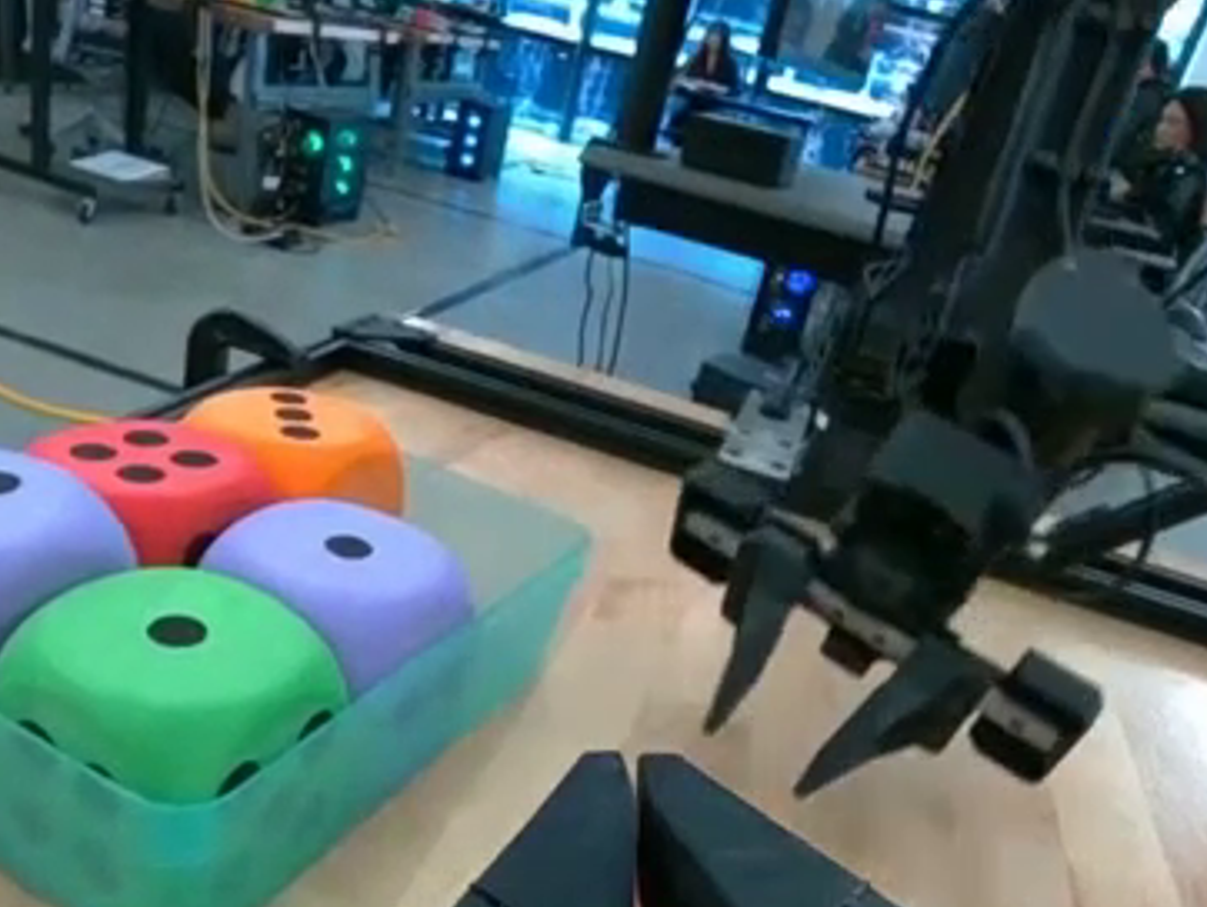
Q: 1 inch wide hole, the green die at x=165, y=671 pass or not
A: Nope
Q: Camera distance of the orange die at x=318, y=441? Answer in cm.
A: 44.3 centimetres
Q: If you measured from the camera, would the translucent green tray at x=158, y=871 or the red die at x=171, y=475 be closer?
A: The translucent green tray
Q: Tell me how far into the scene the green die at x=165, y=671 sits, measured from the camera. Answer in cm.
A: 29.3 centimetres
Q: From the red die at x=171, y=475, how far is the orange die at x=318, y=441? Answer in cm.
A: 7.2 centimetres
